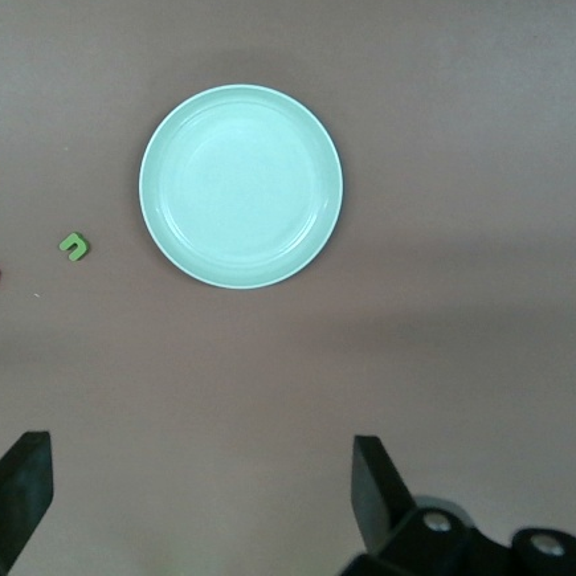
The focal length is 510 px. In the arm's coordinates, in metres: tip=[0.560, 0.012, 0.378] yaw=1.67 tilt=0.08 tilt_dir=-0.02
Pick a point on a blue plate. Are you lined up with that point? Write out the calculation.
Blue plate: pixel (241, 178)
Where the gripper would land: (229, 246)
Error right in the picture: about 0.013 m
Error up in the picture: about 0.070 m
Picture right, in the arm's axes = (cos(yaw), sin(yaw)) = (cos(1.67), sin(1.67)) = (-0.099, 0.995)
Picture up, in the arm's axes = (-sin(yaw), cos(yaw)) = (-0.995, -0.099)
Move = error right * picture right + error up * picture up = 0.013 * (-0.099, 0.995) + 0.070 * (-0.995, -0.099) = (-0.071, 0.006) m
New position = tip + move = (0.560, 0.012) + (-0.071, 0.006) = (0.489, 0.018) m
Length of the move = sqrt((-0.071)^2 + 0.006^2) = 0.071 m
Lined up (within 0.02 m)? 0.071 >= 0.02, so no
